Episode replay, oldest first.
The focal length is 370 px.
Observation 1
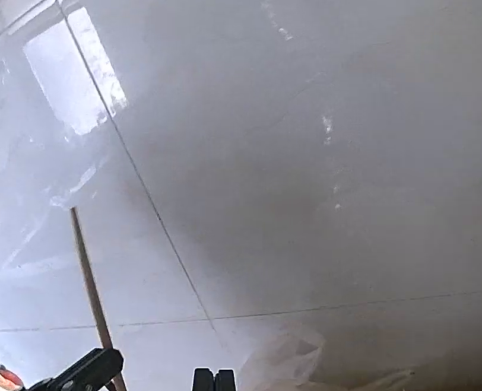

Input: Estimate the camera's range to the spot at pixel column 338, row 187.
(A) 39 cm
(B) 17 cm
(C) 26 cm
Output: (C) 26 cm
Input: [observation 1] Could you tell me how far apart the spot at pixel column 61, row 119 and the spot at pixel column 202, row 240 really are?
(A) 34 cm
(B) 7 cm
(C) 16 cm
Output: (C) 16 cm
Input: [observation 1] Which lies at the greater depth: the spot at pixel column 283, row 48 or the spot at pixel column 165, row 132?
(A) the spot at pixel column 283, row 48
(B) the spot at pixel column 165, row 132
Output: (B) the spot at pixel column 165, row 132
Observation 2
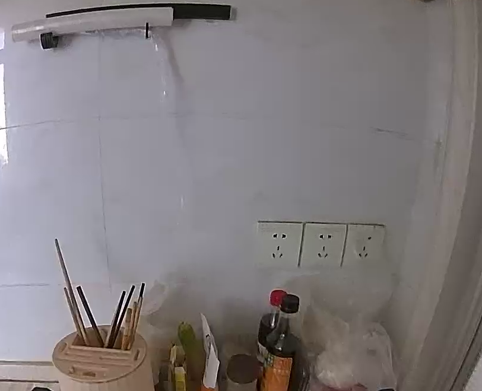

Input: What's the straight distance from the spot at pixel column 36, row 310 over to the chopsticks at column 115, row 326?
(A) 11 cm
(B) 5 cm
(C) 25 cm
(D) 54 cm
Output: (C) 25 cm
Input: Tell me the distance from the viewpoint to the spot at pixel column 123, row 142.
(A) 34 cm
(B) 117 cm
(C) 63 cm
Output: (C) 63 cm
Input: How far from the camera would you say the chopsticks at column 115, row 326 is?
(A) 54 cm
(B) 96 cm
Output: (A) 54 cm
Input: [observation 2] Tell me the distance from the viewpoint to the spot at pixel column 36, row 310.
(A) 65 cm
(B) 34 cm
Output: (A) 65 cm
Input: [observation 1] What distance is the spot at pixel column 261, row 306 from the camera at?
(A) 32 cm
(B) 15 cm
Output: (A) 32 cm
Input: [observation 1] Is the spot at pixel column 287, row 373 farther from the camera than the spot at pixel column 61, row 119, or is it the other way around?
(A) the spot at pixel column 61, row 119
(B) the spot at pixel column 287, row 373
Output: (B) the spot at pixel column 287, row 373
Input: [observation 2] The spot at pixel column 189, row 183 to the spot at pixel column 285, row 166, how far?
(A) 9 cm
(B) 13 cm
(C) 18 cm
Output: (C) 18 cm
